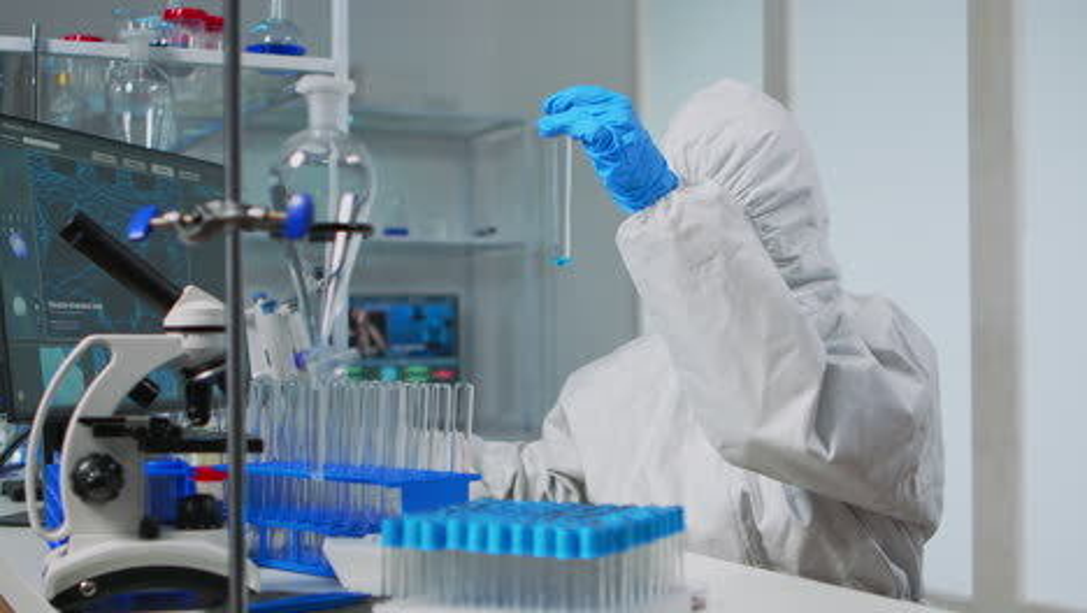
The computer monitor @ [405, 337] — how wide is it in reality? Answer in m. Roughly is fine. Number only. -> 0.3
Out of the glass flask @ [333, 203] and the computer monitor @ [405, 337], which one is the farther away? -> computer monitor
